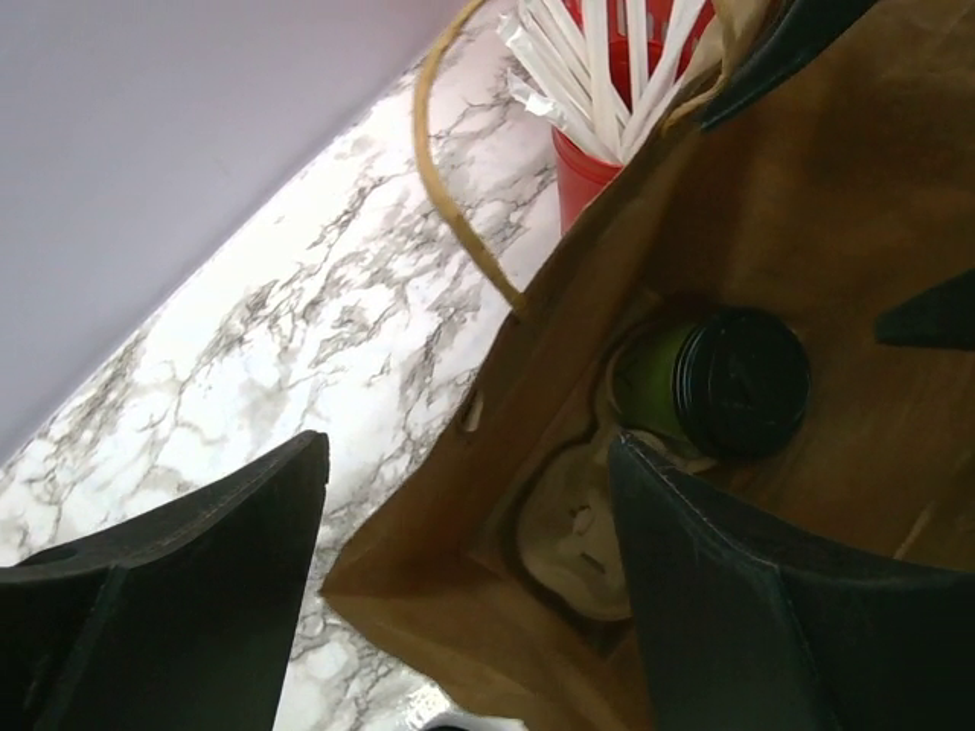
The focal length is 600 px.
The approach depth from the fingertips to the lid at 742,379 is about 123 millimetres.
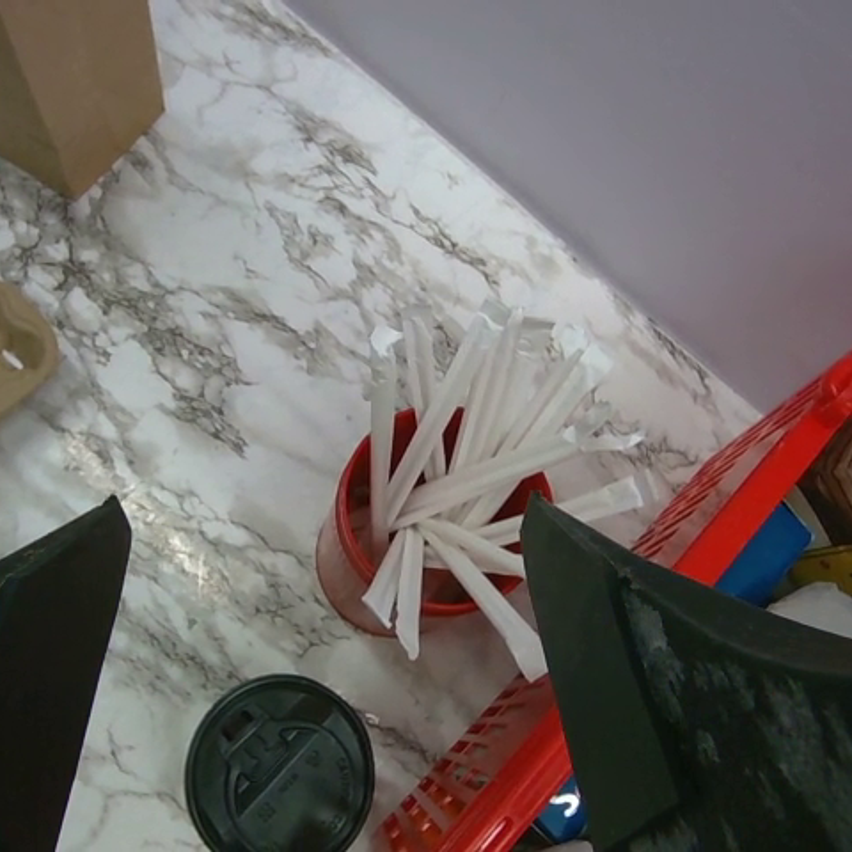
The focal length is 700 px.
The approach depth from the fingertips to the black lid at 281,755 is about 12 millimetres.
